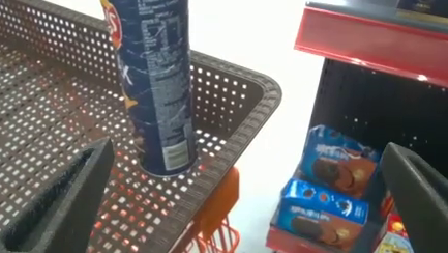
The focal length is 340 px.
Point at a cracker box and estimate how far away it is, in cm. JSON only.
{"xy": [322, 215], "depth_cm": 58.0}
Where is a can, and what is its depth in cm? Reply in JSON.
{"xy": [145, 5], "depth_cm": 21.6}
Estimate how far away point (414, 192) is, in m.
0.105
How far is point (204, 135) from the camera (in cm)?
40.3
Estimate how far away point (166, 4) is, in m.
0.218
